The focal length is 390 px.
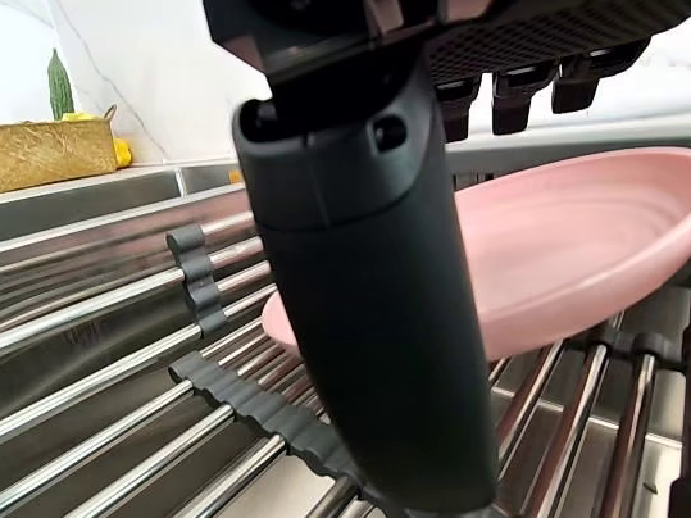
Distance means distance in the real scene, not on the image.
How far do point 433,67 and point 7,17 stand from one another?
106.9cm

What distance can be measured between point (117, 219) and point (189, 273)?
0.080 meters

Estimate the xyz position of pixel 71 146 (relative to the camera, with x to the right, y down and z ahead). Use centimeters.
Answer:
(-47.6, -19.5, 66.0)

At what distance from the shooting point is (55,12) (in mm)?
722

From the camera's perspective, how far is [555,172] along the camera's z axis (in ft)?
0.788

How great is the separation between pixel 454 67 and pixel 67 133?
786 millimetres

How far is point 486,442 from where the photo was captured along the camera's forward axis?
0.233ft

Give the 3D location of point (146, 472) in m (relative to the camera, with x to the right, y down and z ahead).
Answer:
(-0.083, 0.090, 0.161)

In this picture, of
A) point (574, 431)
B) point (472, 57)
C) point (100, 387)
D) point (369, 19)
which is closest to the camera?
point (369, 19)

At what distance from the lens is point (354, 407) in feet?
0.209

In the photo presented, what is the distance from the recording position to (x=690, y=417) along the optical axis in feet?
0.312

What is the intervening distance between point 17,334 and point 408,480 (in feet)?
0.648

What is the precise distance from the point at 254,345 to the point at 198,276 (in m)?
0.059

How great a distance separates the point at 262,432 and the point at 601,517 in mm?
130

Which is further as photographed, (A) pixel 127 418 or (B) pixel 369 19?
(A) pixel 127 418

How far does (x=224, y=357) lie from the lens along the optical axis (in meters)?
0.248

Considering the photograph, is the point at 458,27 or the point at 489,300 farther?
the point at 489,300

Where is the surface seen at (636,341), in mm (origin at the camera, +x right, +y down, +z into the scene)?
(146, 42, 199)

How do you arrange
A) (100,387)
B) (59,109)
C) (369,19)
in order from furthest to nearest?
(59,109), (100,387), (369,19)

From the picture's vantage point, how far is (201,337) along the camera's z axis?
0.828 ft

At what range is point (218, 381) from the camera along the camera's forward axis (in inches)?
8.14

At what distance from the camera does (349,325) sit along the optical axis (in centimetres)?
5.6
